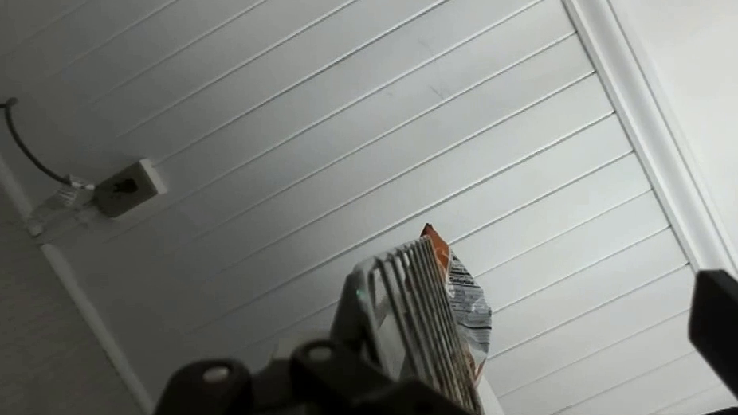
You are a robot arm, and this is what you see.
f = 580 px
Depth reading at the point at (167, 113) in centimetres?
115.4 centimeters

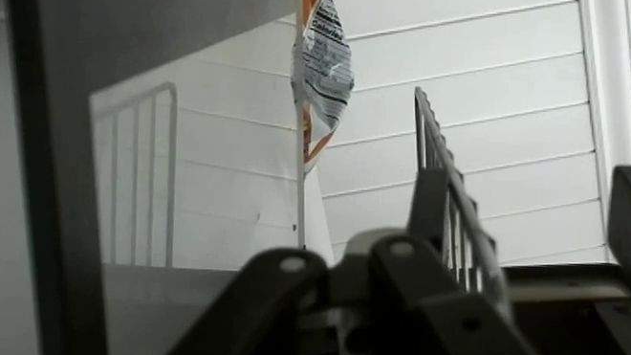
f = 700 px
Depth reading at the point at (238, 88) in centimetres?
21.1 centimeters

